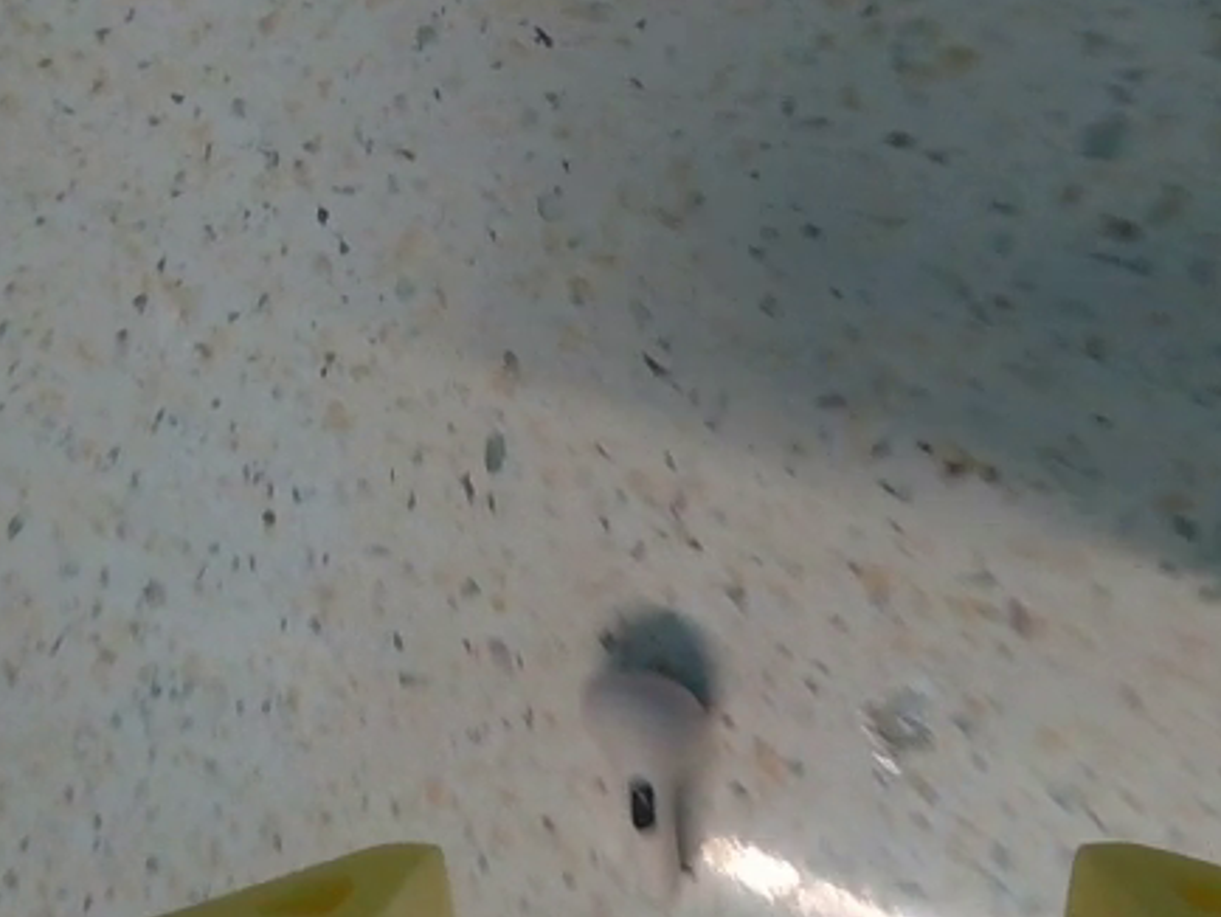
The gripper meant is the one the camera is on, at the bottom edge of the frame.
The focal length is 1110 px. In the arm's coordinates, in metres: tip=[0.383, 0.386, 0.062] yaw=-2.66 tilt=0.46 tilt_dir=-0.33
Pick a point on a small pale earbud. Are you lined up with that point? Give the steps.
Small pale earbud: at (656, 710)
Where the gripper would land: (879, 720)
Gap right in the image ≈ -0.027 m
Gap up in the image ≈ 0.000 m
Image right, in the arm's axes = (cos(yaw), sin(yaw)) = (cos(-2.66), sin(-2.66)) = (-0.886, -0.463)
Image up, in the arm's axes = (-sin(yaw), cos(yaw)) = (0.463, -0.886)
Move = gap right · image right + gap up · image up = -0.027 · (-0.886, -0.463) + 0.000 · (0.463, -0.886) = (0.024, 0.013) m
New position = tip + move = (0.383, 0.386) + (0.024, 0.013) = (0.407, 0.399) m
Distance to move = √(0.024² + 0.013²) = 0.027 m
Lined up (within 0.02 m)? 0.027 ≥ 0.02, so no
